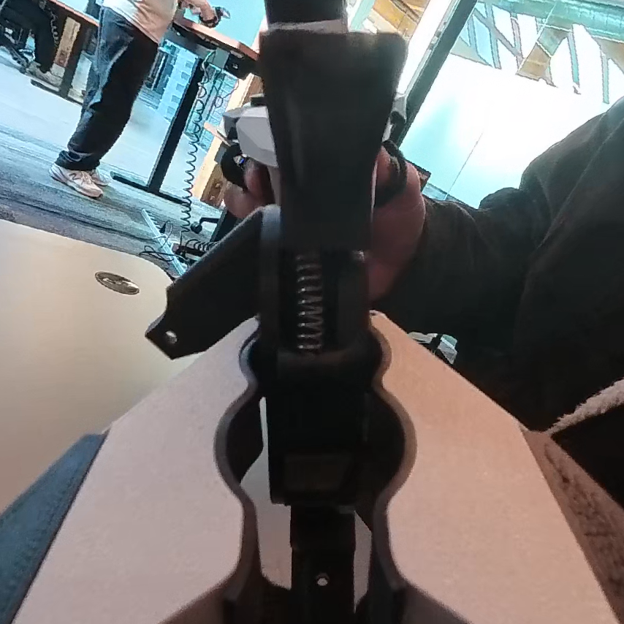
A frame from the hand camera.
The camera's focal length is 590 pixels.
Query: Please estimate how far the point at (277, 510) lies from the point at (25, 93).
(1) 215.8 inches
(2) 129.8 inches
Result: 1
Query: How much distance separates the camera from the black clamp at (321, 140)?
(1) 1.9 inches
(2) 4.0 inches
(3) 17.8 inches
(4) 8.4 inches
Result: 2
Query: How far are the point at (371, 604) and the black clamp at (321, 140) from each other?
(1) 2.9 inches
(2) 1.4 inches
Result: 1
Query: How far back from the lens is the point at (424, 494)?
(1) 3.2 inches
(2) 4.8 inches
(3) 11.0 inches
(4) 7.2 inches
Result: 1
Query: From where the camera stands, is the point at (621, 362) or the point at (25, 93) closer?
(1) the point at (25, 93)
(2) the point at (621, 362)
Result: 2
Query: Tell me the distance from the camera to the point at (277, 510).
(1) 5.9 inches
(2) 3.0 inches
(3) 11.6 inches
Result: 3
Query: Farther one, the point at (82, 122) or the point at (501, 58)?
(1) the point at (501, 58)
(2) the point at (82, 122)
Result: 1
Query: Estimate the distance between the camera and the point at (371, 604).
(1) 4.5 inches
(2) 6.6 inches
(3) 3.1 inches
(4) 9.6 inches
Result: 3
